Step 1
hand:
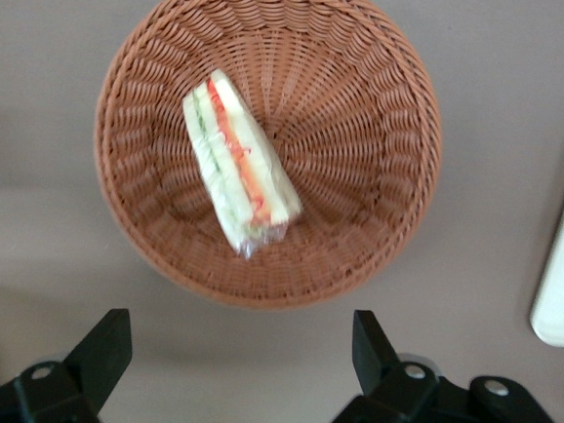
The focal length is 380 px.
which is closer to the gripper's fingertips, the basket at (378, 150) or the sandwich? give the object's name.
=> sandwich
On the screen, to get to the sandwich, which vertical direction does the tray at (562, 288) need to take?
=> up
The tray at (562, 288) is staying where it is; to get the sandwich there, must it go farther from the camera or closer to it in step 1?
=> farther
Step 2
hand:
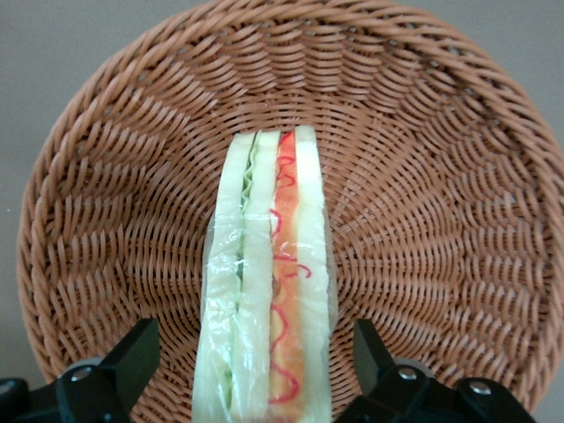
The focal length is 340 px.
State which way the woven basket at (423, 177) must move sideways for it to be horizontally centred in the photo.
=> left
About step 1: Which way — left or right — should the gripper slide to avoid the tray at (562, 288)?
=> left
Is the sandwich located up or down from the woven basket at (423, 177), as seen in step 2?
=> down
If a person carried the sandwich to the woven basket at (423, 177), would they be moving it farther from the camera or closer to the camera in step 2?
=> farther
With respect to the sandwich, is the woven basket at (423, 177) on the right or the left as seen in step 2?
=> right
